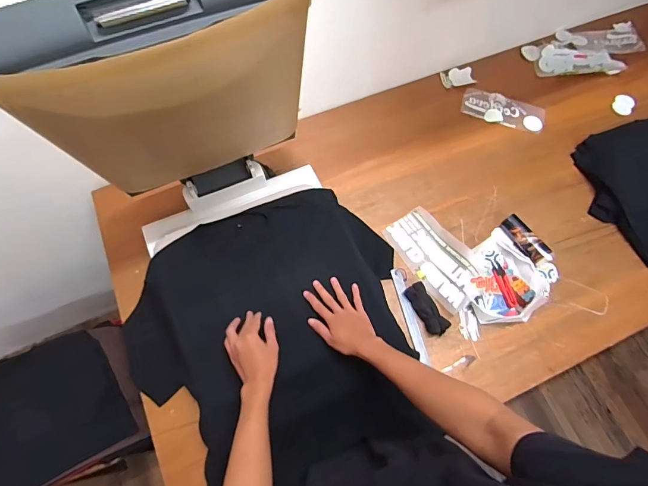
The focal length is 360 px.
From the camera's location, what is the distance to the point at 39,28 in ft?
1.41

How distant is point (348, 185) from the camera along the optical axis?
101.4 centimetres

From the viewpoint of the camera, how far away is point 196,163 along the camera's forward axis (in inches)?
32.64

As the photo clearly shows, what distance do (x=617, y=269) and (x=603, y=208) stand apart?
0.563 feet

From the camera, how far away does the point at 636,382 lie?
5.061 ft

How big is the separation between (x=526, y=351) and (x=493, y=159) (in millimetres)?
536

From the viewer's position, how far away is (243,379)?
2.041 feet

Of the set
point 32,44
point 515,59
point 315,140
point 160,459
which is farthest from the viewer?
point 515,59

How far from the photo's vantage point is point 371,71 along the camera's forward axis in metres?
1.17

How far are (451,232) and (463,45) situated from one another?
556 mm

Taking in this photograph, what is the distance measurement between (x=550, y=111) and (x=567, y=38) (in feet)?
1.16

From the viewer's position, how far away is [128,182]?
31.15 inches

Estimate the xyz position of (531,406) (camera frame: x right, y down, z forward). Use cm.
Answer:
(89.2, 70.5, 148.1)

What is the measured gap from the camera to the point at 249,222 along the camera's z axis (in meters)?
0.81

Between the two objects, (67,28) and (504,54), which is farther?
(504,54)

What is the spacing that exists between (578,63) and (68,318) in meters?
2.30

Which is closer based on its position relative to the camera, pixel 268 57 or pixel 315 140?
pixel 268 57

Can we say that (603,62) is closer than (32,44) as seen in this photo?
No

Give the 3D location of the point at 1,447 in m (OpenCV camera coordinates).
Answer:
(-0.855, 0.545, 0.963)

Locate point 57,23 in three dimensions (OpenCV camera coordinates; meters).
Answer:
(-0.290, -0.237, 0.431)

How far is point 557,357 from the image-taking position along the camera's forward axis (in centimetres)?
80.2

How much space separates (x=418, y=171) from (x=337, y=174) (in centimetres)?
22.3

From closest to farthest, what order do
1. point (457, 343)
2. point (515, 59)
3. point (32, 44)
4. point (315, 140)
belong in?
point (32, 44)
point (457, 343)
point (315, 140)
point (515, 59)
